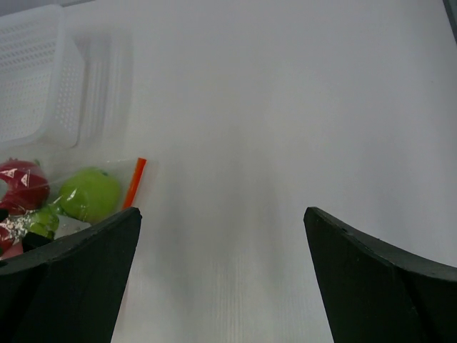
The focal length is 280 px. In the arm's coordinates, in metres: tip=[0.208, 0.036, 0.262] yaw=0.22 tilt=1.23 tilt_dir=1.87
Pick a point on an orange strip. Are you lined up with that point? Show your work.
Orange strip: at (131, 194)
Spot straight below the gripper: (263, 250)
Offset right in the image: about -0.200 m
Offset up in the image: about 0.085 m
Image right, in the arm's axes = (cos(yaw), sin(yaw)) = (cos(0.22), sin(0.22)) = (0.976, 0.218)
Image up, in the arm's axes = (-sin(yaw), cos(yaw)) = (-0.218, 0.976)
Move = offset right * image right + offset up * image up = -0.200 * (0.976, 0.218) + 0.085 * (-0.218, 0.976) = (-0.214, 0.039) m
Target = tip + move = (0.208, 0.036) + (-0.214, 0.039) = (-0.006, 0.075) m
Length of the move = sqrt((-0.214)^2 + 0.039^2) = 0.218 m
Lined up (within 0.02 m)? 0.218 >= 0.02, so no
